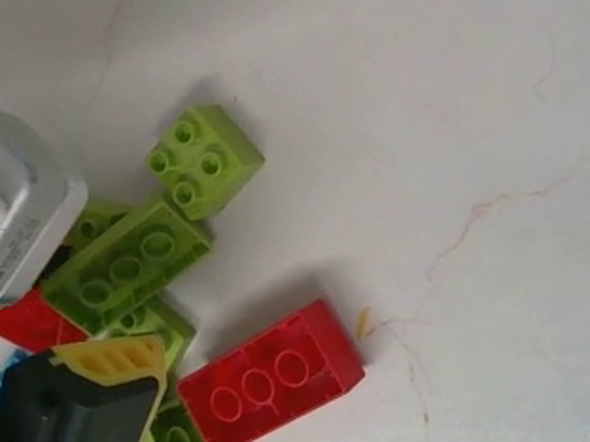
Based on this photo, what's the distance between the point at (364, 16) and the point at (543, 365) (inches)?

5.2

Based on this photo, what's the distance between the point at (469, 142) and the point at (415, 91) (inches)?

1.0

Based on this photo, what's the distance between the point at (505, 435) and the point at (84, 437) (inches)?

5.4

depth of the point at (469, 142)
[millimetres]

251

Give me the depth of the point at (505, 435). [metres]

0.260

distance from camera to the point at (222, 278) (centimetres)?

29.8

